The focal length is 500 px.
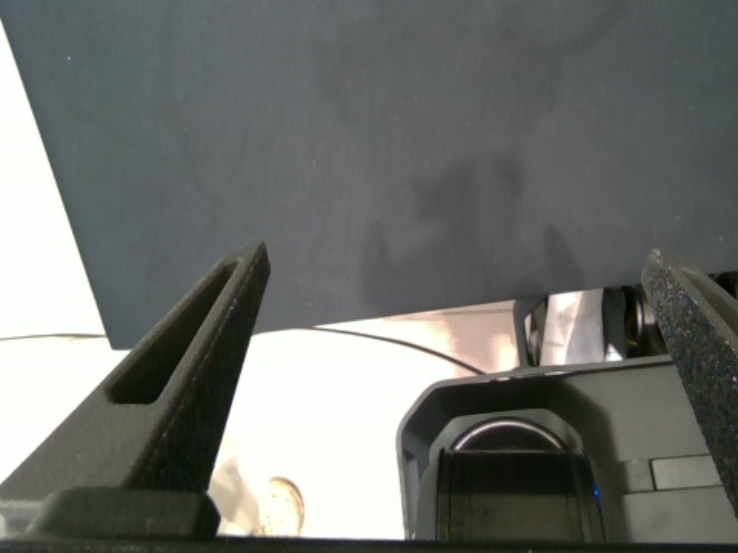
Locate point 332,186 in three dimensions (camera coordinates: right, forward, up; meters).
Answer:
(-0.021, 0.300, 0.054)

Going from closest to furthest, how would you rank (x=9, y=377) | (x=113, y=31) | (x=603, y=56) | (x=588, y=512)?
1. (x=588, y=512)
2. (x=603, y=56)
3. (x=113, y=31)
4. (x=9, y=377)

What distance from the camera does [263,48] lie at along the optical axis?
0.946 ft

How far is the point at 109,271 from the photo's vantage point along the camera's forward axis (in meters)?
0.34

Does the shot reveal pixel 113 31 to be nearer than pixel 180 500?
No

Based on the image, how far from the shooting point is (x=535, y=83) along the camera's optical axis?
266 mm

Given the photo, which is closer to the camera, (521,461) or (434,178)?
(521,461)

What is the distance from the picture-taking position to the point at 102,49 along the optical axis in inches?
12.02

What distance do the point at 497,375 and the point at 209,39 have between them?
279 mm

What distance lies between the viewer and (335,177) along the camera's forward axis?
11.77 inches

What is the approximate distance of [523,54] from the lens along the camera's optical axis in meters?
0.26

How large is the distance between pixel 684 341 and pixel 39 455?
0.381 ft

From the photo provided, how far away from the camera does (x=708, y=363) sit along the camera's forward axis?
92 millimetres

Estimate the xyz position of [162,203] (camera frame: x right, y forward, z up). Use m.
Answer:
(-0.127, 0.323, 0.046)

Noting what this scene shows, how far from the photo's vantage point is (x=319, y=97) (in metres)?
0.29

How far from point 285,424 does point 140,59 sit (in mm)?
1038

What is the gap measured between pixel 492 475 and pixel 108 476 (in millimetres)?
169

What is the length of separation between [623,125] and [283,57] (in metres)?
0.19

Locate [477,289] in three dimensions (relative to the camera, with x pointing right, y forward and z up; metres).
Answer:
(0.066, 0.299, -0.008)

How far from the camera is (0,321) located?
142.2 cm

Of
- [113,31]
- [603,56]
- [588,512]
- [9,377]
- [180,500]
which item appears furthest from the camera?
[9,377]

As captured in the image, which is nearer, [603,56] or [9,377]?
[603,56]
